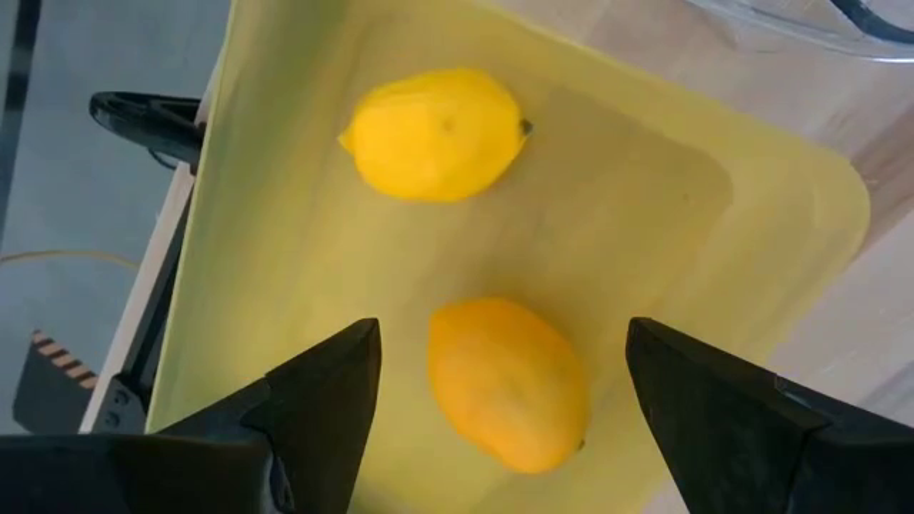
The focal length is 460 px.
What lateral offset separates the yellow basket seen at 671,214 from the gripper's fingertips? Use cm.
right by 7.4

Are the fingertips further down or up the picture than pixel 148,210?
down

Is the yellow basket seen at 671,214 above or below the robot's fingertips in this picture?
above

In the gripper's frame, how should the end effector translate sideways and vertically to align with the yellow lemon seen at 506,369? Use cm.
right by 0.6; down by 4.0

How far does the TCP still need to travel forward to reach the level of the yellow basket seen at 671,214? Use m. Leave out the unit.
0.084

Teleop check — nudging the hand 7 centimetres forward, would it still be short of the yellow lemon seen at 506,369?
no

